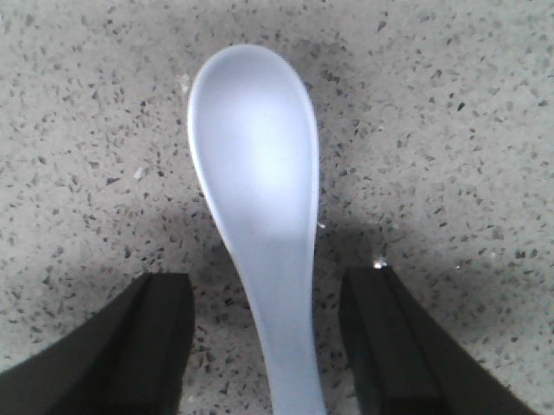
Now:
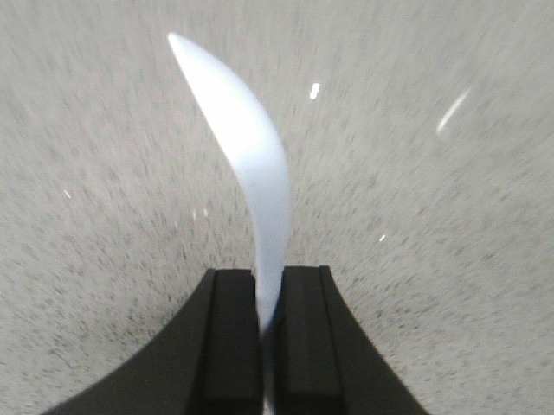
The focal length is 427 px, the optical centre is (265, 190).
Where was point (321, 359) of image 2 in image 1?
on the gripper
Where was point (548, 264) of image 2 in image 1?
out of view
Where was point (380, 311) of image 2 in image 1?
[542, 318]
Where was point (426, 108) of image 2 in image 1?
out of view
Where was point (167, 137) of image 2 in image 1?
out of view
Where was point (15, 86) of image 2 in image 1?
out of view
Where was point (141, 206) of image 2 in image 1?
[74, 59]
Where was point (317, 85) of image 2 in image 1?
out of view
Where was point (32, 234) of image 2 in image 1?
out of view
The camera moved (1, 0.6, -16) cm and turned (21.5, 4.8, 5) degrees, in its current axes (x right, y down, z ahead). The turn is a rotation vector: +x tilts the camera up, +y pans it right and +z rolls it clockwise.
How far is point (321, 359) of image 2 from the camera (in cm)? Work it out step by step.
Match in image 1: it moves with the camera, so can't triangulate
Depth by eye ≈ 7.7 cm
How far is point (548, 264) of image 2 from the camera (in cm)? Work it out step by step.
Match in image 1: out of view, so can't triangulate
Depth by eye ≈ 30.4 cm
